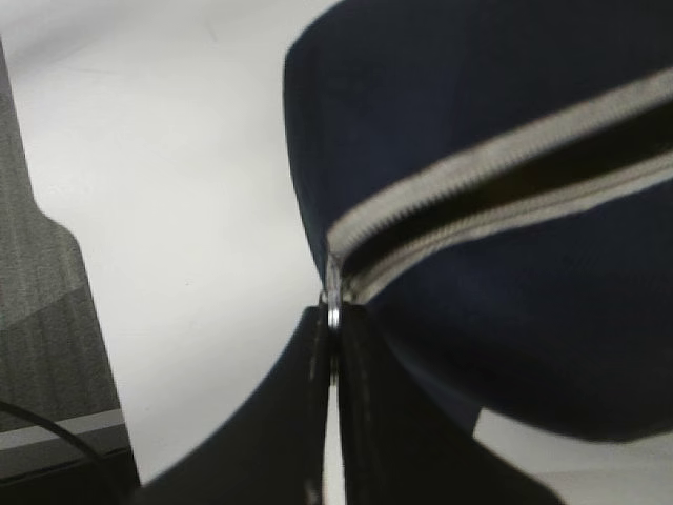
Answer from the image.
Taking depth into account, what's the distance between pixel (170, 331) and pixel (9, 363)? Give it in m. -> around 1.129 m
Depth estimate for pixel (278, 445), please. Give it in m. -> around 0.068 m
What depth does the camera see pixel (72, 83) at? Give it in m. -> around 0.460 m
If I'm looking through this camera, how far away is pixel (46, 408)? Give it in m. -> around 1.148 m
How much farther into the scene does pixel (47, 236) lie than pixel (170, 331)? Give it in m. -> around 1.029 m
How far is pixel (128, 307) from where the picture was taken? Give it in m. -> around 0.346 m
Please report the distance between the lens and pixel (9, 363). Give it in m. -> around 1.214 m
